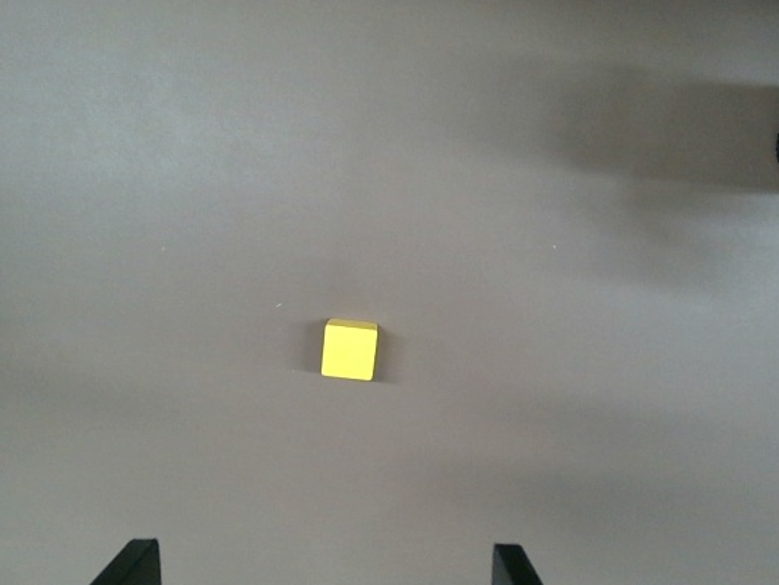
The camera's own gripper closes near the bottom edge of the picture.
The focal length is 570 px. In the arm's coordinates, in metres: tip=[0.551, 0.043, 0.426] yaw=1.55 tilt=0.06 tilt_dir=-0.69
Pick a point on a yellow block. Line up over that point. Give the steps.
Yellow block: at (351, 341)
Where the gripper would land: (369, 348)
Offset right in the picture ≈ -0.017 m
Offset up in the picture ≈ 0.007 m
Picture right, in the arm's axes = (cos(yaw), sin(yaw)) = (cos(1.55), sin(1.55)) = (0.021, 1.000)
Picture up, in the arm's axes = (-sin(yaw), cos(yaw)) = (-1.000, 0.021)
Move = offset right · picture right + offset up · picture up = -0.017 · (0.021, 1.000) + 0.007 · (-1.000, 0.021) = (-0.007, -0.017) m
New position = tip + move = (0.551, 0.043) + (-0.007, -0.017) = (0.544, 0.026) m
Length of the move = √((-0.007)² + (-0.017)²) = 0.018 m
Lined up before the move (within 0.02 m)? 0.018 < 0.02, so yes
